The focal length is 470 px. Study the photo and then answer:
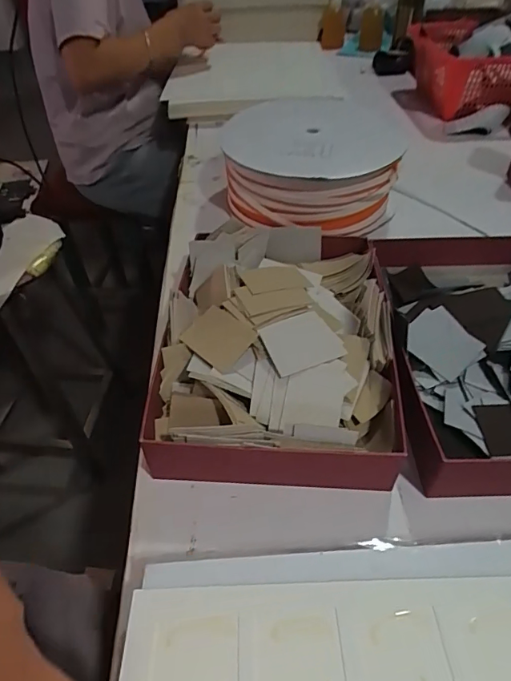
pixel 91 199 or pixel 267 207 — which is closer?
pixel 267 207

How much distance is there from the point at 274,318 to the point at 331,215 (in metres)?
0.25

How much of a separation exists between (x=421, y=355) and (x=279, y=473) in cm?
18.1

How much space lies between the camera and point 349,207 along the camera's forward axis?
2.005ft

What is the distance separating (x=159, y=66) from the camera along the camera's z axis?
3.276ft

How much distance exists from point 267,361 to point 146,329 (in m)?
1.28

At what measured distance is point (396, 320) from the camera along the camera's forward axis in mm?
440

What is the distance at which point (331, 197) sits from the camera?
1.948ft

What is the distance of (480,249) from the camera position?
552 mm

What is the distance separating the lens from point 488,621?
282mm

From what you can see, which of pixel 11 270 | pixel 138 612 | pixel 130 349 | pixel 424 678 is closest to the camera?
pixel 424 678

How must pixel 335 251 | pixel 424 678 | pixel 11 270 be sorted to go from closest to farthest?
pixel 424 678
pixel 335 251
pixel 11 270

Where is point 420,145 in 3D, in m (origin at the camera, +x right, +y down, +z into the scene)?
(0.288, -0.339, 0.816)

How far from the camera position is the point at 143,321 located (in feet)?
5.25

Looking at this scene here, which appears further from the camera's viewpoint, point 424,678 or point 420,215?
point 420,215

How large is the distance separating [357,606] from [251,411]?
16.5cm

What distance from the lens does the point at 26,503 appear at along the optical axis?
118.7cm

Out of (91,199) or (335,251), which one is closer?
(335,251)

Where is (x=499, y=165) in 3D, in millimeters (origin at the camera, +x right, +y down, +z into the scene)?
(406, -291, 782)

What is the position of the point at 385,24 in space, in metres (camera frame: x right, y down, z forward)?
(0.327, -0.795, 1.181)

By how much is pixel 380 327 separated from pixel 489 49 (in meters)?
0.83

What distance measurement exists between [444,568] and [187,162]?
0.72 metres

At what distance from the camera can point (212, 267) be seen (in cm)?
51.7
